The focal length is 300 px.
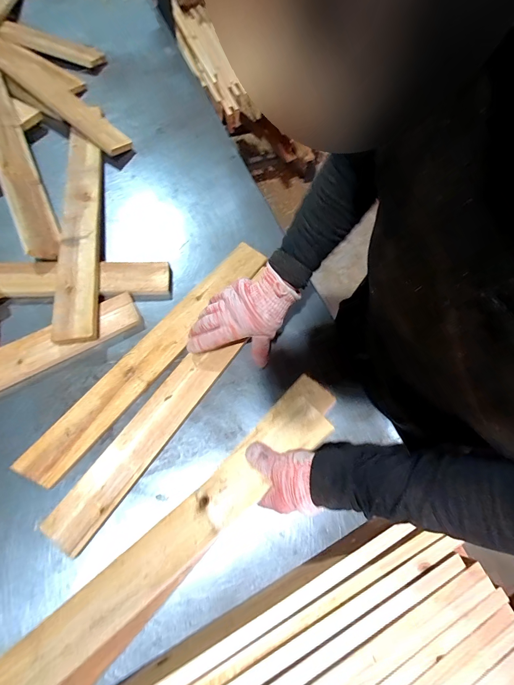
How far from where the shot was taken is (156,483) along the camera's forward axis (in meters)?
0.413

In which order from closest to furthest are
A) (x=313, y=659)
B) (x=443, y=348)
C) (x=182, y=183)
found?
(x=443, y=348) < (x=313, y=659) < (x=182, y=183)

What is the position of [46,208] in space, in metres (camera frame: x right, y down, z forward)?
(-0.385, -0.245, 0.554)

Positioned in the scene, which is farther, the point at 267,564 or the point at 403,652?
the point at 267,564

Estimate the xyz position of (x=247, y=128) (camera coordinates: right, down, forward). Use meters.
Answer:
(-0.049, -1.085, 1.541)

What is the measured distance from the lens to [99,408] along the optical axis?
431mm

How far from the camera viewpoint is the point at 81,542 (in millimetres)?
367

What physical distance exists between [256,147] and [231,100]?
0.843 meters

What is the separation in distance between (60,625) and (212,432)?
9.91 inches

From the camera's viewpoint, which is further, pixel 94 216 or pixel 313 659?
pixel 94 216

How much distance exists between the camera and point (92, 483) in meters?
0.392

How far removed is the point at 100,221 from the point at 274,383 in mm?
444

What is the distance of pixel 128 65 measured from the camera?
78.2cm

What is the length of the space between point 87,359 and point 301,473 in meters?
0.366

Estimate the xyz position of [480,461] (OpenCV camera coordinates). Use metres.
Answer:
(0.205, 0.109, 0.278)

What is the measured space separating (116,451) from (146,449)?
41 millimetres

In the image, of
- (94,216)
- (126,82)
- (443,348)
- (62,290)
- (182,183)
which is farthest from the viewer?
(126,82)

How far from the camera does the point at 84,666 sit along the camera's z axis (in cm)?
30.6

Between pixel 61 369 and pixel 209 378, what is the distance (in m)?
0.229

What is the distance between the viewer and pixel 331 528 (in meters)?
0.408

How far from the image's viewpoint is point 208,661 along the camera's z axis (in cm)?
30.0

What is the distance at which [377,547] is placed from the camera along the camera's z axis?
1.133 ft

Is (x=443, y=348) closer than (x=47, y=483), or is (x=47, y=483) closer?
(x=443, y=348)
